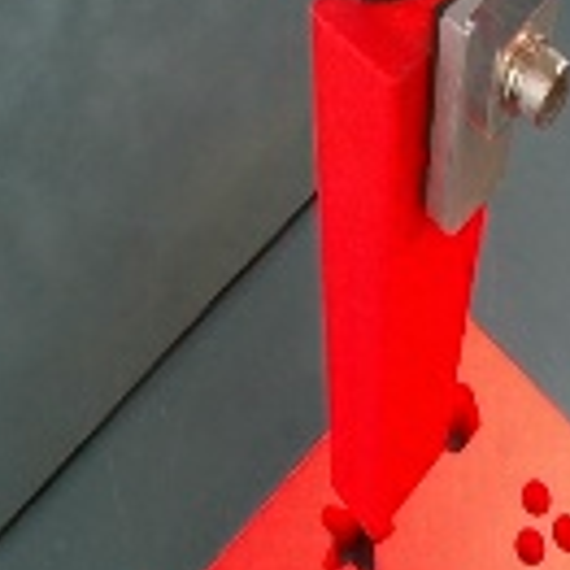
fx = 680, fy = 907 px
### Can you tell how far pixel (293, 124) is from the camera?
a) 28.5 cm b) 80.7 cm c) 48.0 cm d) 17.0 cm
c)

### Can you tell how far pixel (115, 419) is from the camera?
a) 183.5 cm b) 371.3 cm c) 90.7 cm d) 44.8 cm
d)

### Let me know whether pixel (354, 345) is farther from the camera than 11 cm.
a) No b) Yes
b)

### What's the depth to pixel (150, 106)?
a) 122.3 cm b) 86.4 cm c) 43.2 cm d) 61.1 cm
c)

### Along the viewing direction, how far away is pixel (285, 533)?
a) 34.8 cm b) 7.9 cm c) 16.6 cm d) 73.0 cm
a)

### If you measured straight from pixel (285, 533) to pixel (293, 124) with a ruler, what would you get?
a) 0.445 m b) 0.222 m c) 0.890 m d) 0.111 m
b)

